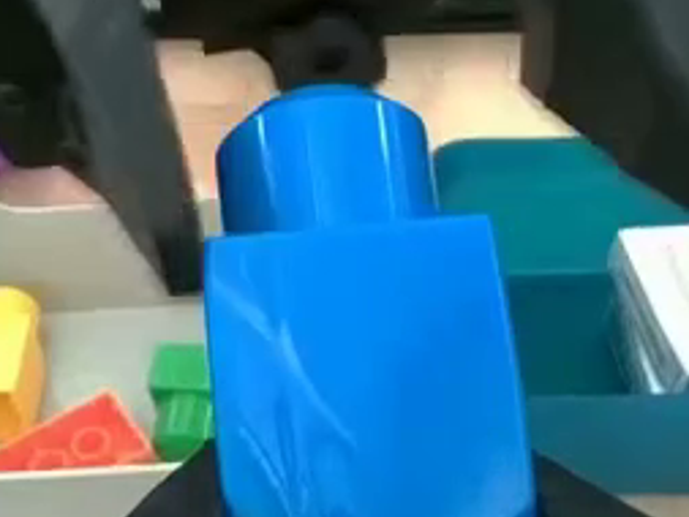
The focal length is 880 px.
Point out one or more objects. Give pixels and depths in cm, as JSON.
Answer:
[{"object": "blue block", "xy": [369, 406], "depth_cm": 8.8}]

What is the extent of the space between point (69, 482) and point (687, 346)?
0.19m

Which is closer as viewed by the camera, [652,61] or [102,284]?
[652,61]

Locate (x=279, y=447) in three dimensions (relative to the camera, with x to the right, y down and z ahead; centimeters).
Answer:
(-0.7, 1.9, 8.6)

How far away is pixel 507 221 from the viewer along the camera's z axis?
375 millimetres

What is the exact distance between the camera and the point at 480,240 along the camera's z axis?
94 millimetres

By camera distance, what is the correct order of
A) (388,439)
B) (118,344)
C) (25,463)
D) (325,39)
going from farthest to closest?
(118,344), (25,463), (325,39), (388,439)

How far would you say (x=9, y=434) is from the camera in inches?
12.49

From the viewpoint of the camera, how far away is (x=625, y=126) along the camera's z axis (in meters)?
0.12

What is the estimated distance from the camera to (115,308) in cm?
36.7

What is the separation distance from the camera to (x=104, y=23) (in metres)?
0.11

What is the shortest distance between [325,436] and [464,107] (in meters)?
0.41

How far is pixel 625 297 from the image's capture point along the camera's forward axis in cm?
32.1

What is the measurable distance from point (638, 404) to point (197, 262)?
201 millimetres

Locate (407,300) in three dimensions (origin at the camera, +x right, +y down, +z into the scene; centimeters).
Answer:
(0.6, 0.4, 9.1)

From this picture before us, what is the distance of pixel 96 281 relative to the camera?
1.170ft

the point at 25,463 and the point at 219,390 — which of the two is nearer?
the point at 219,390

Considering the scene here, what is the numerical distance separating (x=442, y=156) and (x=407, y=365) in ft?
0.89
